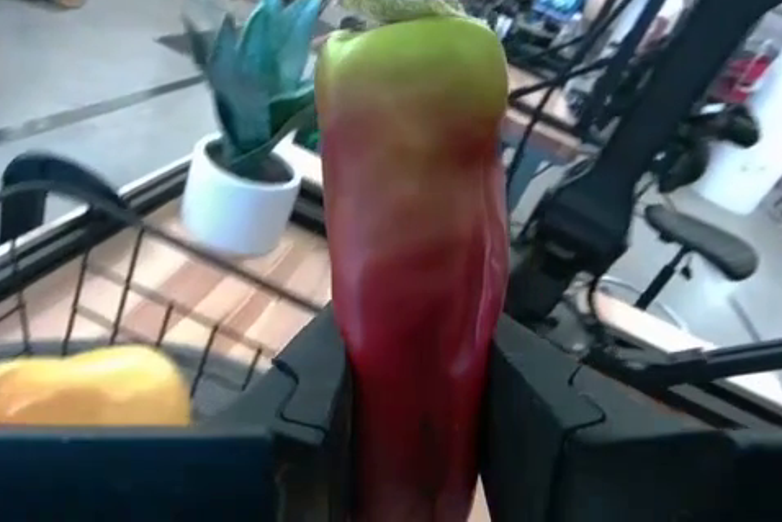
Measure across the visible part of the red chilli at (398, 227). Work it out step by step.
Actual size ≈ 2.8 cm
Edges: (325, 228), (505, 226)
Apparent size = √((505 − 325)² + (228 − 226)²) = 180 px
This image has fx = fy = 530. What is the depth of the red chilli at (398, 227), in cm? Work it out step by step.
Distance = focal length × actual size / apparent size = 530 × 2.8 / 180 = 8.2 cm
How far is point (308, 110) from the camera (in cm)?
42.8
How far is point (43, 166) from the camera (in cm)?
41.0
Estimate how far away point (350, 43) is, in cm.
7.6
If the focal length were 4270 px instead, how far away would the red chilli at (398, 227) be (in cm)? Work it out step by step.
Distance = focal length × actual size / apparent size = 4270 × 2.8 / 180 = 66.4 cm
